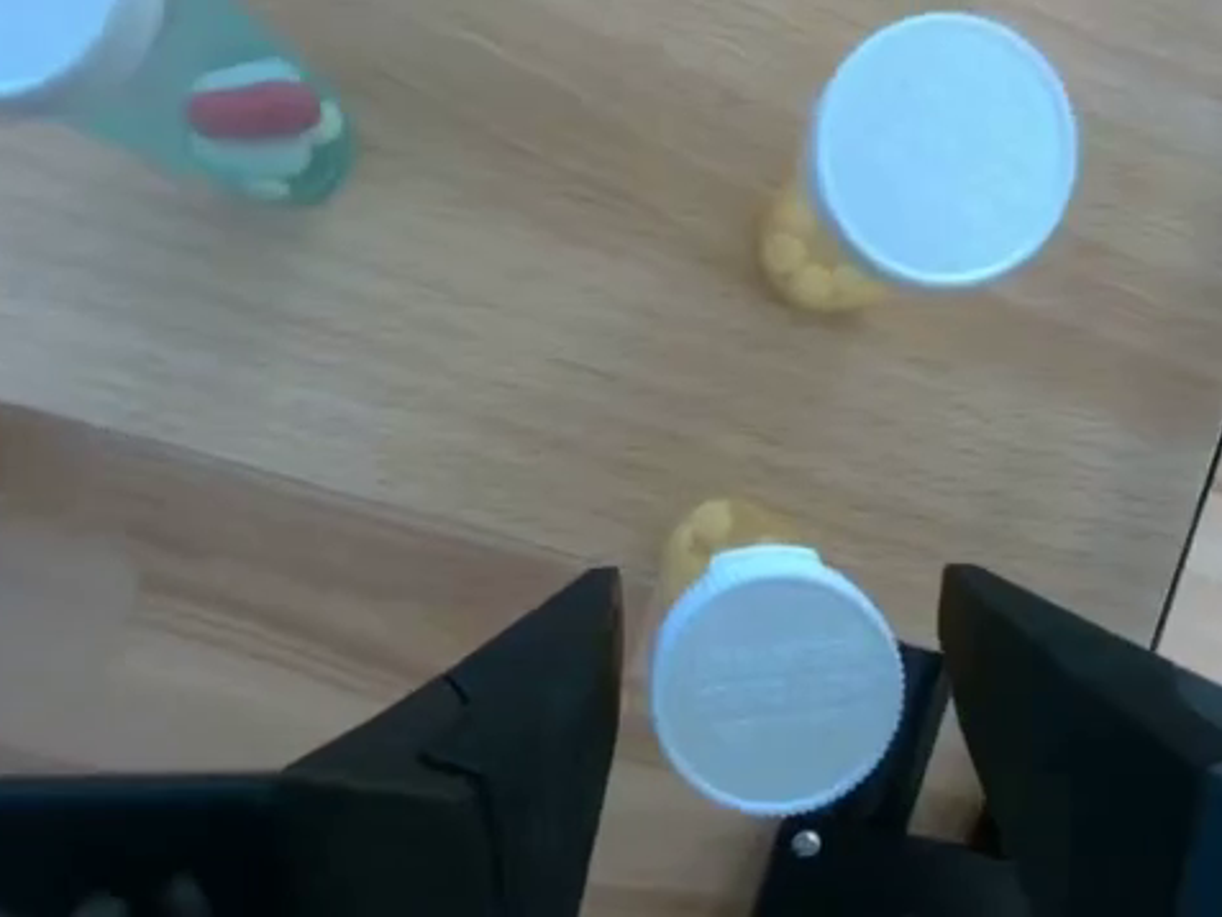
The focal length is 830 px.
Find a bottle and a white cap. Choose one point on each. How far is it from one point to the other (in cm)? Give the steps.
Bottle: pixel (154, 70), depth ≈ 8.4 cm
White cap: pixel (777, 690), depth ≈ 8.1 cm
Difference across the image ≈ 8.9 cm
Depth difference = 8.4 - 8.1 = 0.3 cm
Distance = √(difference across the image² + depth difference²) = √(8.9² + 0.3²) = 8.9 cm
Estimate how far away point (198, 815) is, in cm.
3.5
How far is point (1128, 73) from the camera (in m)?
0.141
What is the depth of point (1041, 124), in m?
0.080
